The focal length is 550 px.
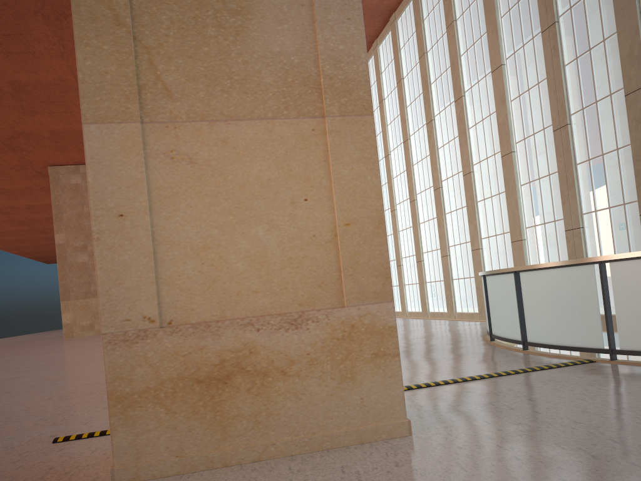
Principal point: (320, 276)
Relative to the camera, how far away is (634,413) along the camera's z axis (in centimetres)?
594

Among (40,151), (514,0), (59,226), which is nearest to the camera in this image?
(514,0)

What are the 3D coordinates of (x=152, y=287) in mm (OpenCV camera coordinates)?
(-1669, 102, 5501)

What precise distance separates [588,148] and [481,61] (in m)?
7.88

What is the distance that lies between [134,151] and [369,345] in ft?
10.3

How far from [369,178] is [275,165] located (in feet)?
3.42

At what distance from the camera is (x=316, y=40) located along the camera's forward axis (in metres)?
6.05

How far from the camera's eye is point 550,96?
63.3 ft

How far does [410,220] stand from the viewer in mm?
32782

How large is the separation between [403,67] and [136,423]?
30.2 meters

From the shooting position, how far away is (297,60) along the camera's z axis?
5.99 metres

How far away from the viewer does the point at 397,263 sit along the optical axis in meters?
35.1

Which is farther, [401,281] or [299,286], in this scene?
[401,281]

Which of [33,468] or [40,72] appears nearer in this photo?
[33,468]

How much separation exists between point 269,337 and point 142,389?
52.8 inches

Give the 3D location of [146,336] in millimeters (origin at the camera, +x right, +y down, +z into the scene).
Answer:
(-1718, 583, 5460)

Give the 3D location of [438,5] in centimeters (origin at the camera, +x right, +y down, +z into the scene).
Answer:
(573, -1318, 2690)

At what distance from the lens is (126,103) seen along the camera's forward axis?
18.2 ft

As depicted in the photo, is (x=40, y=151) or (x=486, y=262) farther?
(x=40, y=151)

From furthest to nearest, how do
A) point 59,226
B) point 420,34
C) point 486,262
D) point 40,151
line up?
point 59,226
point 40,151
point 420,34
point 486,262

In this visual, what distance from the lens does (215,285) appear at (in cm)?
567

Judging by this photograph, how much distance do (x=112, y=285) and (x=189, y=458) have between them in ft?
6.07

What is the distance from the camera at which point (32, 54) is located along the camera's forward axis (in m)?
32.4
